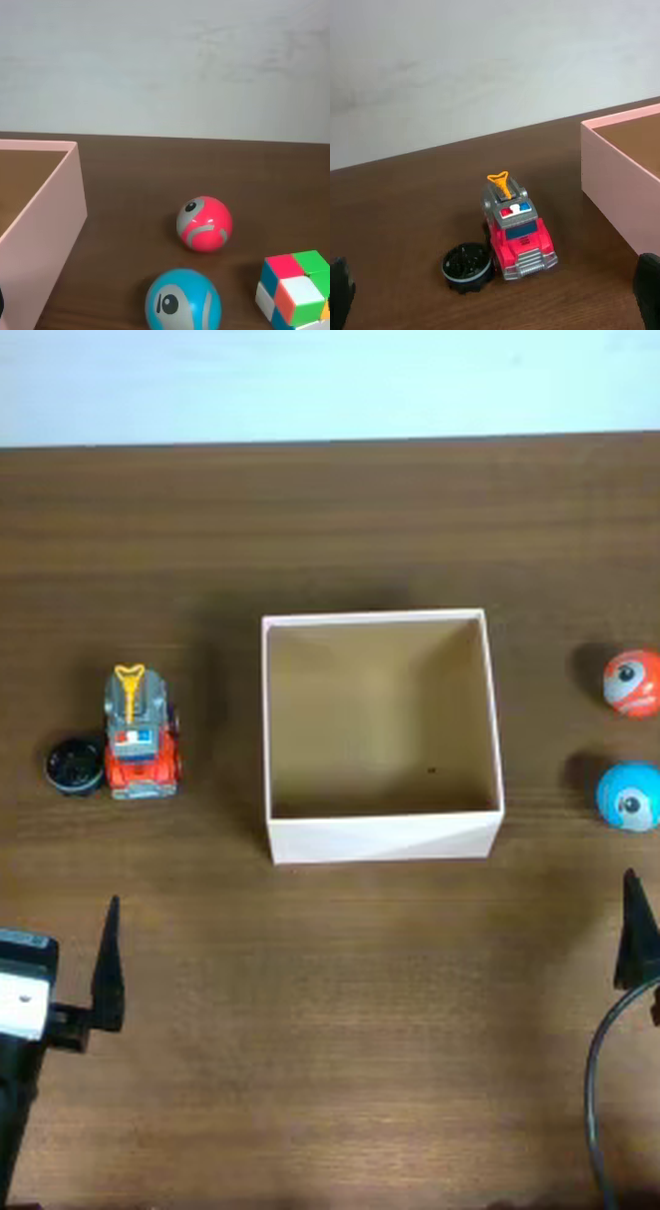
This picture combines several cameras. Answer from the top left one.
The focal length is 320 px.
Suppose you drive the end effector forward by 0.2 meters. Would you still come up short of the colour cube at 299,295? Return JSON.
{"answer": false}
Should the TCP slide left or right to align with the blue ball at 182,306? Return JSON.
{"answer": "right"}
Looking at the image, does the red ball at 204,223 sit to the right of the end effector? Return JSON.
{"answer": true}
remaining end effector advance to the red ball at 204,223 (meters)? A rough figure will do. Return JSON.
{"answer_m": 0.20}
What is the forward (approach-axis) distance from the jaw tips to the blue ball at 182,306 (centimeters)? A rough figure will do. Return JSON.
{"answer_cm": 10}
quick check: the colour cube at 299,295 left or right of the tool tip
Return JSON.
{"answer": "right"}
